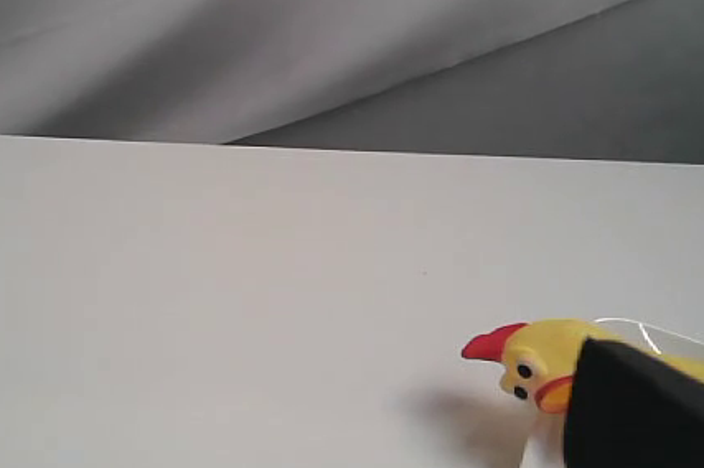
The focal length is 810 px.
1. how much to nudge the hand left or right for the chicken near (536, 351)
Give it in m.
0.126 m right
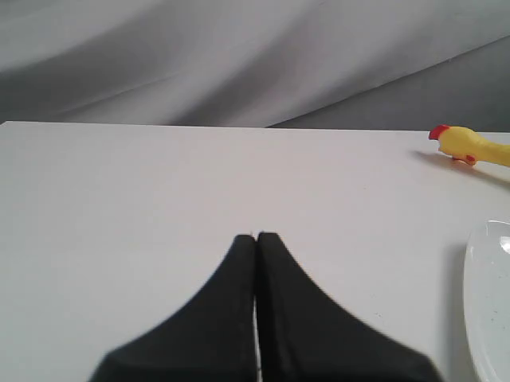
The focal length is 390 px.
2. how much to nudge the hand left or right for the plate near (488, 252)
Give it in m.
0.222 m right
